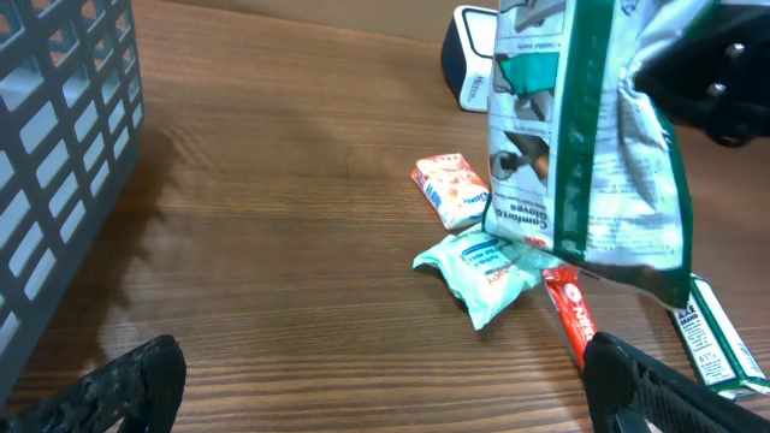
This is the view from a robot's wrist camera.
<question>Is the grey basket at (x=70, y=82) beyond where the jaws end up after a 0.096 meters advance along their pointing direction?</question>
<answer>yes</answer>
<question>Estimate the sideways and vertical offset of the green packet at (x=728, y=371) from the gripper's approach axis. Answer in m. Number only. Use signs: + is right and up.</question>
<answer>(+0.256, -0.158)</answer>
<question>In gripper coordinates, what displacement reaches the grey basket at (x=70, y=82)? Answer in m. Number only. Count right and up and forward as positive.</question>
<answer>(-0.168, +0.046, +0.145)</answer>
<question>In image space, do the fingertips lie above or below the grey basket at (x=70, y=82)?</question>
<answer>below</answer>
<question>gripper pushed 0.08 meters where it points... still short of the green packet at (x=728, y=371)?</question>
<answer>yes</answer>
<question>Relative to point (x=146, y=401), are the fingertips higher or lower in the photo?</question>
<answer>higher</answer>
